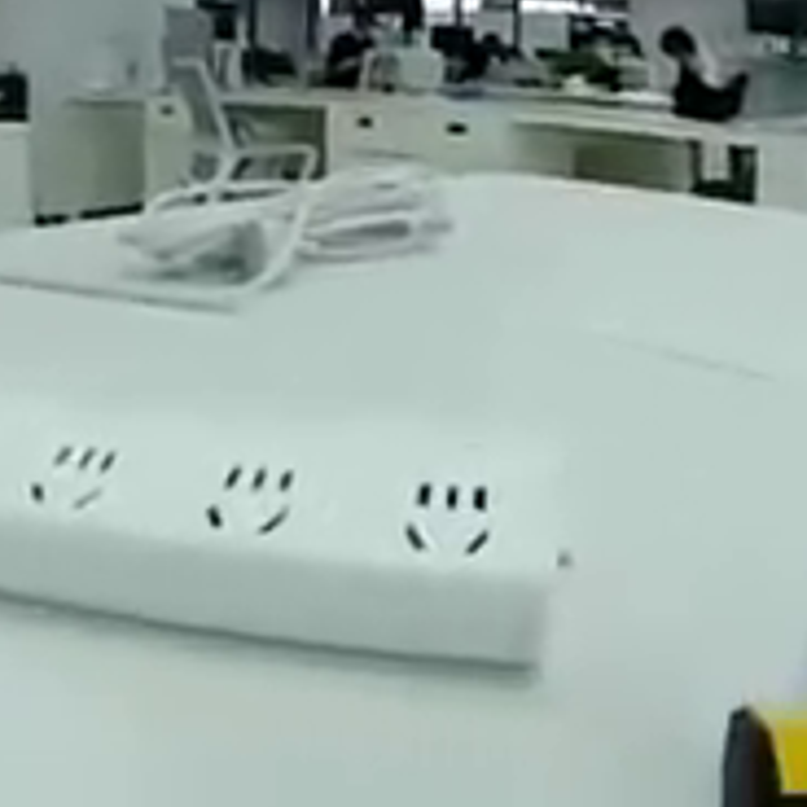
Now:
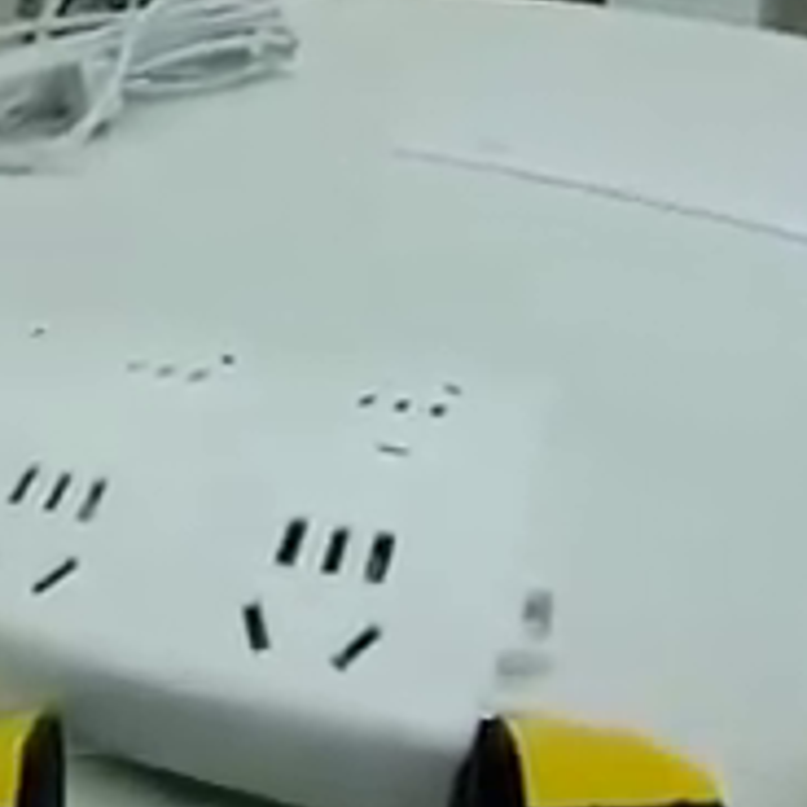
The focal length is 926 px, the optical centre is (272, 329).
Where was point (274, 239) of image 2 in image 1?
[412, 374]
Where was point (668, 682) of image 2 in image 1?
[659, 676]
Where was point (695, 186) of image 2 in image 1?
[775, 356]
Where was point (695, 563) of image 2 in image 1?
[698, 609]
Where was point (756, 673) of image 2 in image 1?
[730, 679]
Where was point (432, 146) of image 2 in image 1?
[555, 315]
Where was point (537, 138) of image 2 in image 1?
[647, 313]
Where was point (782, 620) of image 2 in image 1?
[759, 649]
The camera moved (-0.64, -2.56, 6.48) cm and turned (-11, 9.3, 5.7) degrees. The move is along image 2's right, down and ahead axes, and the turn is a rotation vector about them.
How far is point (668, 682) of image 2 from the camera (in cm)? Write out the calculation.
Same point in image 1: (659, 676)
Lens distortion: too large to triangulate
Depth ≈ 13.2 cm
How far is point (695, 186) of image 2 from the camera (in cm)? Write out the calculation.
Same point in image 1: (775, 356)
Lens distortion: too large to triangulate
Depth ≈ 34.5 cm
